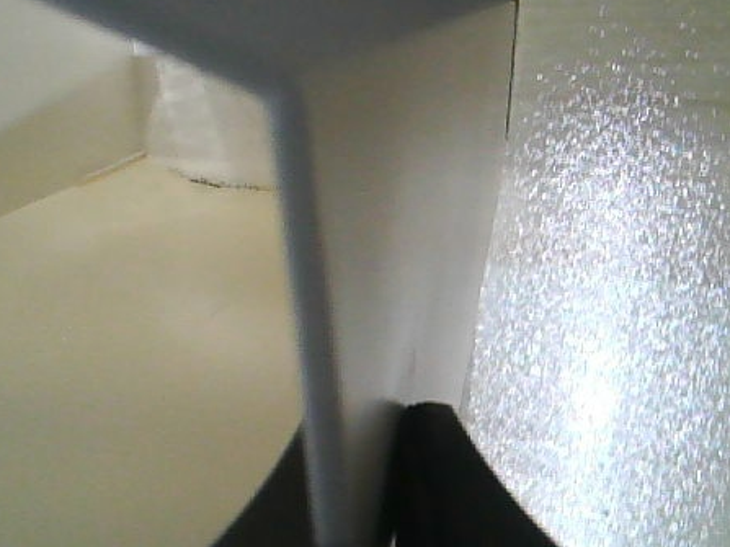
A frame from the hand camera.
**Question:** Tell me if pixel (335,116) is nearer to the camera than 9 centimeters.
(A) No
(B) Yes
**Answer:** B

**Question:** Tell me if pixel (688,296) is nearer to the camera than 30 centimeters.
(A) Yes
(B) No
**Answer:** B

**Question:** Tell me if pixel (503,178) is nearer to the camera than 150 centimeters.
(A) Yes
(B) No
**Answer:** A

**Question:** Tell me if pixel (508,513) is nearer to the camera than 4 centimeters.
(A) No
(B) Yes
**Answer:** A

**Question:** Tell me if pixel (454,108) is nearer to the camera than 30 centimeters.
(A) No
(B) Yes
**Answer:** B

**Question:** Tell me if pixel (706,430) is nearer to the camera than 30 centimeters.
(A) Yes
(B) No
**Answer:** B

